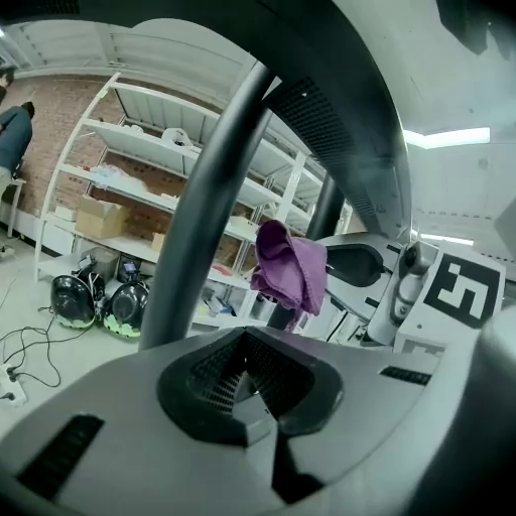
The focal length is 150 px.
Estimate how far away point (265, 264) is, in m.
0.155
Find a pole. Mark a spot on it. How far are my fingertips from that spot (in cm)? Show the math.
Where the fingertips would meet: pixel (251, 325), depth ≈ 11.0 cm
Pole: pixel (210, 191), depth ≈ 12.1 cm
Ahead = object depth - fingertip depth = 12.1 - 11.0 = 1.1 cm
Right of the fingertips ≈ -3.4 cm
Down from the fingertips ≈ -10.6 cm
Straight-line distance = sqrt(ahead^2 + right^2 + down^2) = sqrt(1.1^2 + (-3.4)^2 + (-10.6)^2) = 11.2 cm
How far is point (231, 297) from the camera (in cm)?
195.9
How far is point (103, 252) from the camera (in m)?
1.098
